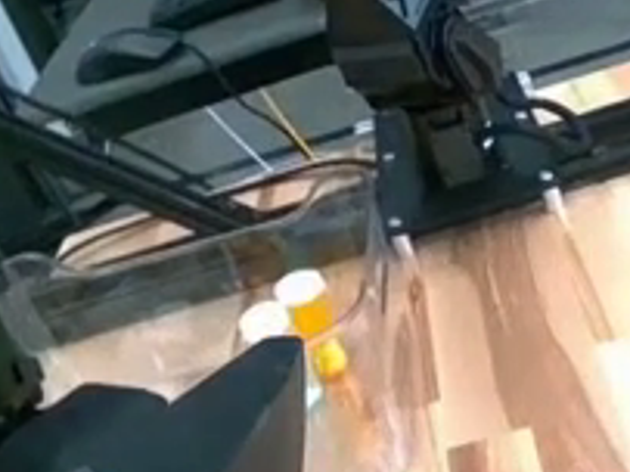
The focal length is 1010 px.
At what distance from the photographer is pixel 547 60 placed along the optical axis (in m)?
3.043

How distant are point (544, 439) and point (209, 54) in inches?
26.20

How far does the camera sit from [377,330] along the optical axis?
2.032 feet

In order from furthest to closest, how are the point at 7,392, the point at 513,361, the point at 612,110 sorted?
the point at 612,110 > the point at 513,361 > the point at 7,392

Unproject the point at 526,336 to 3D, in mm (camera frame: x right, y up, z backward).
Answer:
(121, -57, -567)

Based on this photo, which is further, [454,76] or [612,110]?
[612,110]

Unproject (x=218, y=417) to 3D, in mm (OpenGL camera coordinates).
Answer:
(-8, -15, -85)

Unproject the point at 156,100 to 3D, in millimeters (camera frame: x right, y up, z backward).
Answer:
(-159, 139, -1049)

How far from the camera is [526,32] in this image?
129.18 inches

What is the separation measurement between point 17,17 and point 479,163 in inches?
131.18

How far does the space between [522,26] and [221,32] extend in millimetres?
2439

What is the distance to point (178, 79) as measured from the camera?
1038mm

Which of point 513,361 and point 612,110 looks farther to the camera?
point 612,110

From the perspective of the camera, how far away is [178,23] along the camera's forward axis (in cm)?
113.1

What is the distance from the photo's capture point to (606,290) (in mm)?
576

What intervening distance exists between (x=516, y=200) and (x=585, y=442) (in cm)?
23.5

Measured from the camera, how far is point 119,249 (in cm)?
83.2

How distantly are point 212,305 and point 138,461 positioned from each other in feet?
2.141

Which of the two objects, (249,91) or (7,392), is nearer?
(7,392)

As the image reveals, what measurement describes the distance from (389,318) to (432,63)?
164mm

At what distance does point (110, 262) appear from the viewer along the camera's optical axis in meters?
0.789

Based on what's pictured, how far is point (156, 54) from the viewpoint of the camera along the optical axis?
1.042 m

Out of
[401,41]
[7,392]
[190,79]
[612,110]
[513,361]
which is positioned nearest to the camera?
[7,392]
